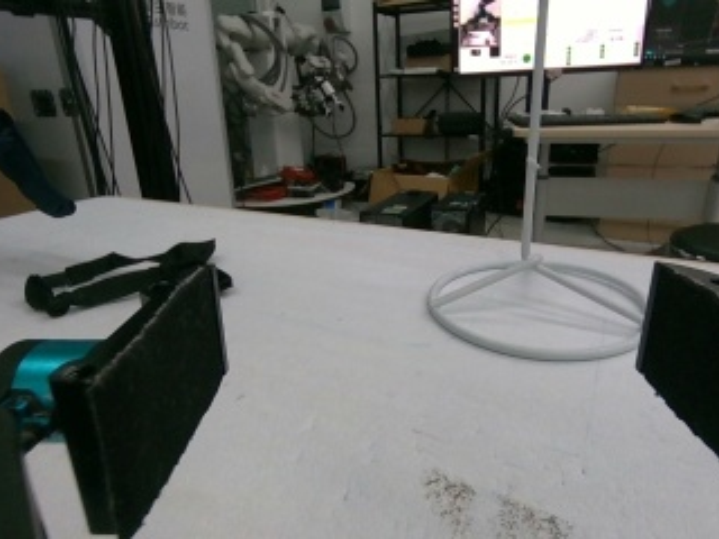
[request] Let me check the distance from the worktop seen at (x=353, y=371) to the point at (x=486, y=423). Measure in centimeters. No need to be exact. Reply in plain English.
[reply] Somewhere around 7 centimetres.
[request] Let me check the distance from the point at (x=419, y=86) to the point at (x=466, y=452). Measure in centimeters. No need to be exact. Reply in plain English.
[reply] Somewhere around 340 centimetres.
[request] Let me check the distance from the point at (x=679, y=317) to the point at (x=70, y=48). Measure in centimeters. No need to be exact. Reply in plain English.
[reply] Somewhere around 150 centimetres.
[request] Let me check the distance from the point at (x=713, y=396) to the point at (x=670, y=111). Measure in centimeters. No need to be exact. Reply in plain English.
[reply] Somewhere around 173 centimetres.
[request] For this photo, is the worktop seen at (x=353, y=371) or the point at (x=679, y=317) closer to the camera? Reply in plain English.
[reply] the point at (x=679, y=317)
